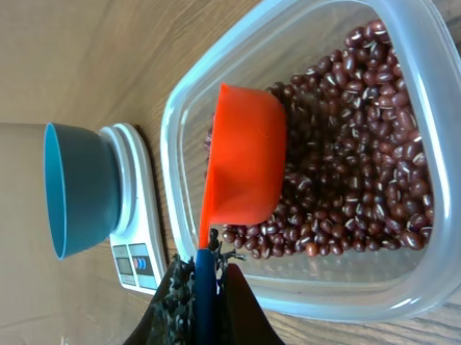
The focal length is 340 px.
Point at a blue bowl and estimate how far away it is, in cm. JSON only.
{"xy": [83, 194], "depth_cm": 35.5}
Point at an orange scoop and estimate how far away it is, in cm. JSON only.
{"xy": [247, 153], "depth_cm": 13.0}
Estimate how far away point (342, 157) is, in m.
0.155
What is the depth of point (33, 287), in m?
1.047
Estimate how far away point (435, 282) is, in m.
0.082
